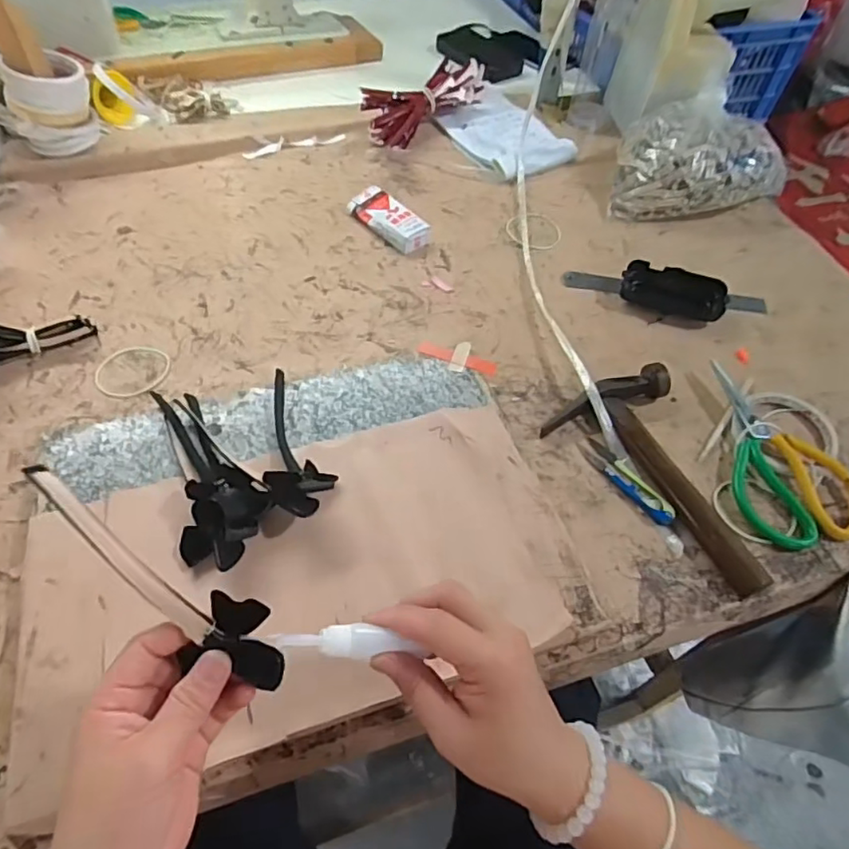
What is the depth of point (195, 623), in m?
0.30
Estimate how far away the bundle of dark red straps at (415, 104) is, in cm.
85.4
